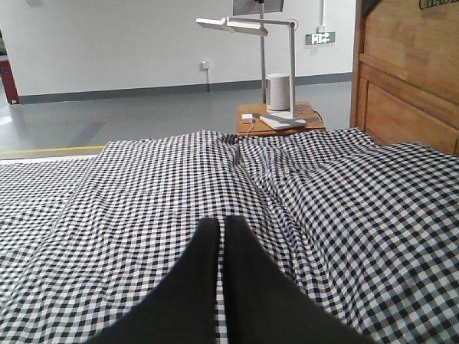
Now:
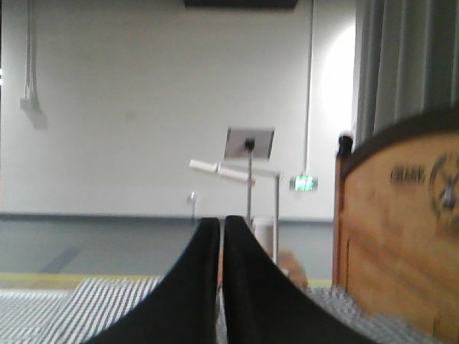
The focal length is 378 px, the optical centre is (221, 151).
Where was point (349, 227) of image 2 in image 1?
[370, 68]
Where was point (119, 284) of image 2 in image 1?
[143, 142]
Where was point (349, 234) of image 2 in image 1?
[369, 75]
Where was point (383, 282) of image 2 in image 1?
[403, 116]
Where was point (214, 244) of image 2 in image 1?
on the gripper
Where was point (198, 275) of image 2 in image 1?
on the gripper
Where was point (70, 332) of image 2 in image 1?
[105, 185]
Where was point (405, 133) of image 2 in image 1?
out of view
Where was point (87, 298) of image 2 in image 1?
[116, 158]
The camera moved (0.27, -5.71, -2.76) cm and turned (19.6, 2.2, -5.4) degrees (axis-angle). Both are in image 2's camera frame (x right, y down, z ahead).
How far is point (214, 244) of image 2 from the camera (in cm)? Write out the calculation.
Match in image 1: it moves with the camera, so can't triangulate
Depth ≈ 8.9 cm
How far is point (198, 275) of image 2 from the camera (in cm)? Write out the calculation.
Match in image 1: it moves with the camera, so can't triangulate
Depth ≈ 7.6 cm
